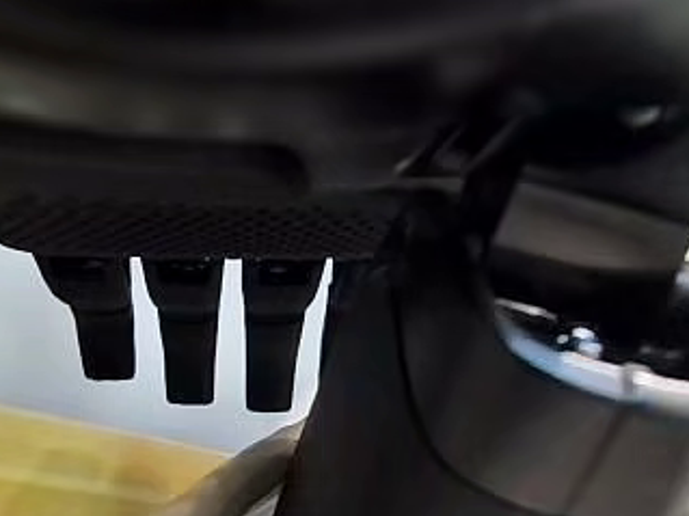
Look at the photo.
[INFO] camera range to the point at x=98, y=283: 140 mm
[INFO] the point at x=266, y=467 camera depth: 104 mm
[INFO] farthest of the point at x=288, y=227 and the point at x=294, y=288: The point at x=294, y=288
[INFO] est. distance the point at x=327, y=454 to the point at x=288, y=227: 28 mm
[INFO] depth reading for the point at x=322, y=454: 74 mm
